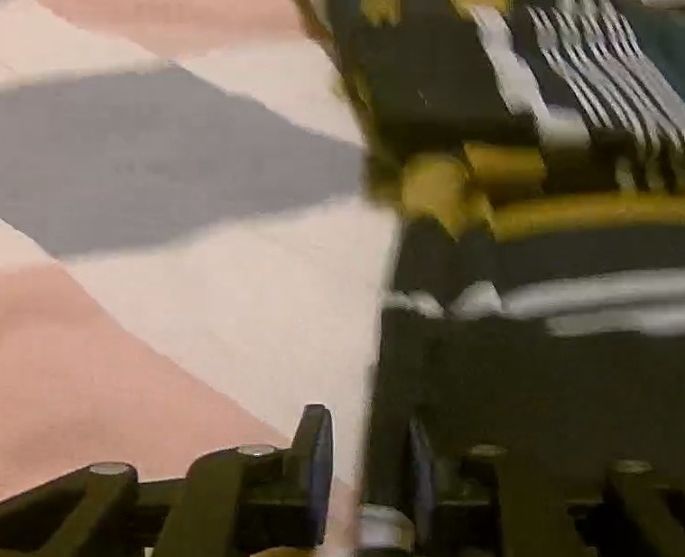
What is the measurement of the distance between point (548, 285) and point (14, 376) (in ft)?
0.577

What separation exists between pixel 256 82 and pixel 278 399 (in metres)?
0.170

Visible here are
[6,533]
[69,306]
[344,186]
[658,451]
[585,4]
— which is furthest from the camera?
[585,4]

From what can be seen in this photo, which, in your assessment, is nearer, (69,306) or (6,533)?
(6,533)

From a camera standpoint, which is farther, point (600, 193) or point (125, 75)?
point (125, 75)

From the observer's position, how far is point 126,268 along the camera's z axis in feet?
0.744

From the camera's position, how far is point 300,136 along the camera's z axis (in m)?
0.285

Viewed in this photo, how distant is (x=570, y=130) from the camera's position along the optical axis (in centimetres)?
24.7

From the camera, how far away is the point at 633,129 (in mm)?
250

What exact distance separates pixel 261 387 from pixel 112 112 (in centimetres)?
15.9

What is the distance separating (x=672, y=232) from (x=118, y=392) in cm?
20.6

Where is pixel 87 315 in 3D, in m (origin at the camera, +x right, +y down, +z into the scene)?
(-0.085, 0.013, 0.213)

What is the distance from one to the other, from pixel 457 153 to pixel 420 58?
5.8cm

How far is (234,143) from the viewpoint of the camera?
27.9cm

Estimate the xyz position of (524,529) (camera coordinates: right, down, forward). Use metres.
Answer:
(0.023, 0.032, 0.080)

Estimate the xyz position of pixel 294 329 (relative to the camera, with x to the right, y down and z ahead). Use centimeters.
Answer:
(-1.6, 1.6, 21.8)

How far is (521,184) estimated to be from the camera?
0.246 meters

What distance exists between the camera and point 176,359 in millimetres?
206

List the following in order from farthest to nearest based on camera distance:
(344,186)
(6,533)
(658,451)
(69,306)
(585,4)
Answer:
1. (585,4)
2. (344,186)
3. (69,306)
4. (658,451)
5. (6,533)

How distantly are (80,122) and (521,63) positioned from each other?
0.651 feet

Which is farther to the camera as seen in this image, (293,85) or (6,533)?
(293,85)

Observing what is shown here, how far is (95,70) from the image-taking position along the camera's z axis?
30.8cm

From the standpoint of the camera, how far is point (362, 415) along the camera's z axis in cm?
19.5
